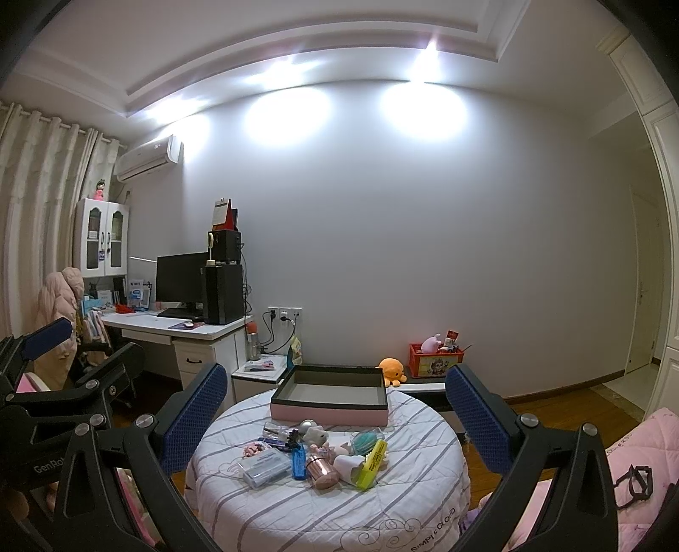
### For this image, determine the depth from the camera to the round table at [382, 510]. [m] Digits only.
0.29

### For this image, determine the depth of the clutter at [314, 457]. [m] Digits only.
0.38

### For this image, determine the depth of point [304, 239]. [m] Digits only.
1.70

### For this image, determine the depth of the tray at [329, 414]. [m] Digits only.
0.55

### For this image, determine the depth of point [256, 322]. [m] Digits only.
1.78

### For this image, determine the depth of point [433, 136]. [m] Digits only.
1.53

